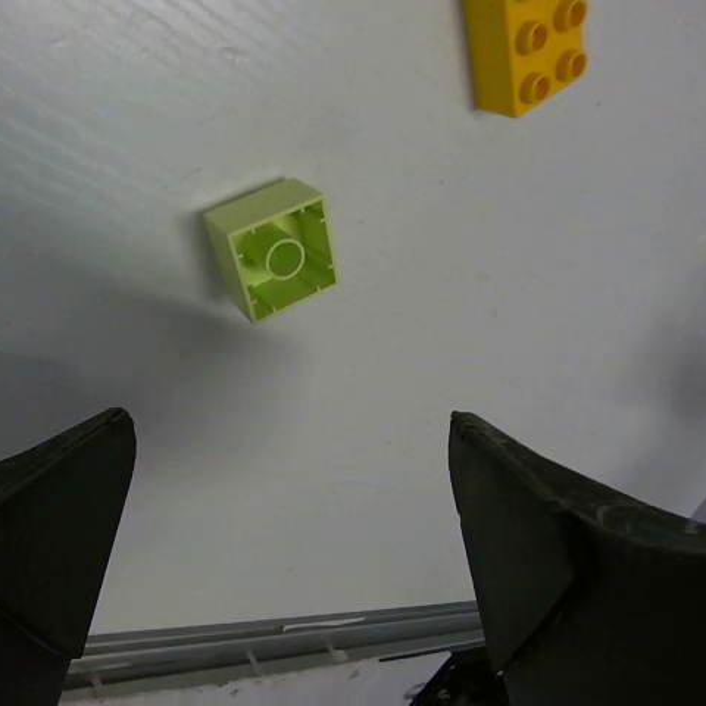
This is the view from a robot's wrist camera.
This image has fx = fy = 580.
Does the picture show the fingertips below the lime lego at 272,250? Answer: Yes.
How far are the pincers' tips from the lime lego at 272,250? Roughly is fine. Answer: 5 cm from the fingertips.
